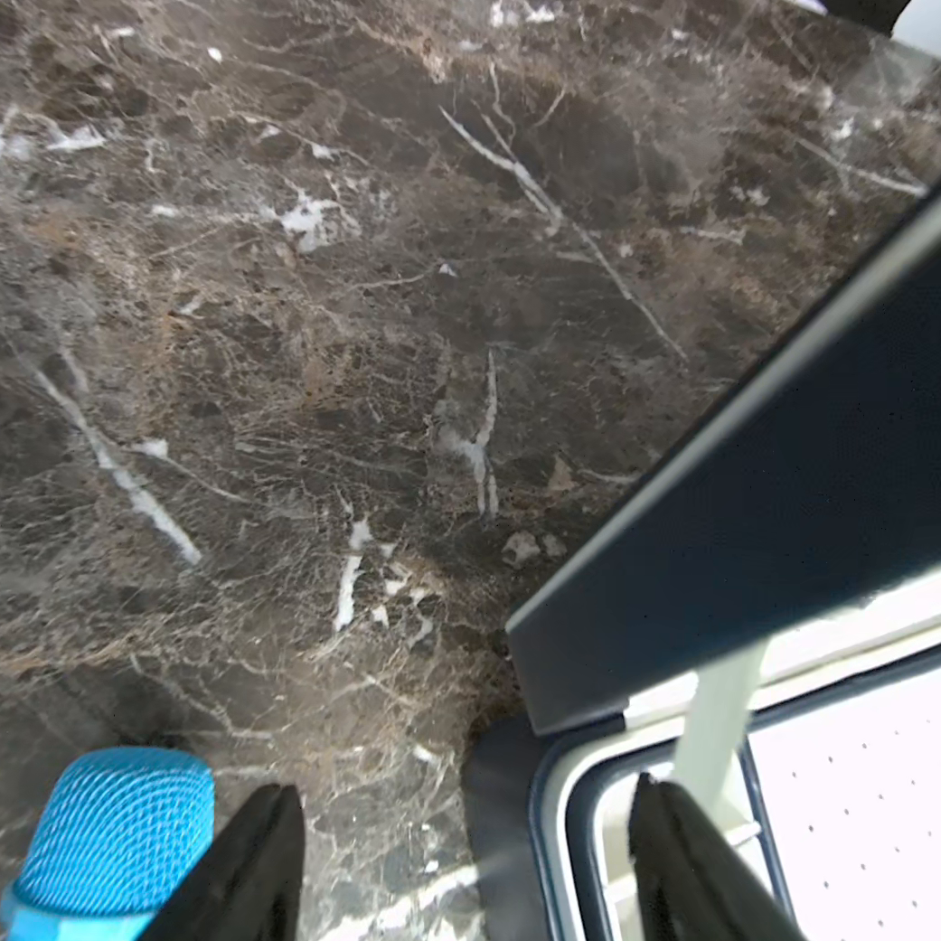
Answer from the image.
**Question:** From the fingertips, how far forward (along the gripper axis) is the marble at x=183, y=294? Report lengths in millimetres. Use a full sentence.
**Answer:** In the pointing direction, the distance still to close between the jaws and the marble at x=183, y=294 is 179 millimetres.

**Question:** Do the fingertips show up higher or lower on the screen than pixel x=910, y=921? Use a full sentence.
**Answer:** In the 2D image, the fingertips appear higher than pixel x=910, y=921.

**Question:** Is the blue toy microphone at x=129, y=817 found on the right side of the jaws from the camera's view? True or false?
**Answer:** false

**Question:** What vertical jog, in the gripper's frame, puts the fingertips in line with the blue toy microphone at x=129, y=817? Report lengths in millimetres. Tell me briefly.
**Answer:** The gripper should go 57 millimetres down.

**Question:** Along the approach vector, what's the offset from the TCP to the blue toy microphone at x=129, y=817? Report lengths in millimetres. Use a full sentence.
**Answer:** The remaining forward travel before the fingers are even with the blue toy microphone at x=129, y=817 is 38 millimetres.

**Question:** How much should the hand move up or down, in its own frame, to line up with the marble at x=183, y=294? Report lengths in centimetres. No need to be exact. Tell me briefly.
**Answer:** Shift 4 centimetres up.

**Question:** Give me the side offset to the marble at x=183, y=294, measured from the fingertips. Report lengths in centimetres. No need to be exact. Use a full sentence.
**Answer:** The lateral offset of the marble at x=183, y=294 from the gripper fingertips is 11 centimetres left.

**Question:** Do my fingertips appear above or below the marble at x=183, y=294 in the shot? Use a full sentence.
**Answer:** In the shot, the fingertips are below the marble at x=183, y=294.

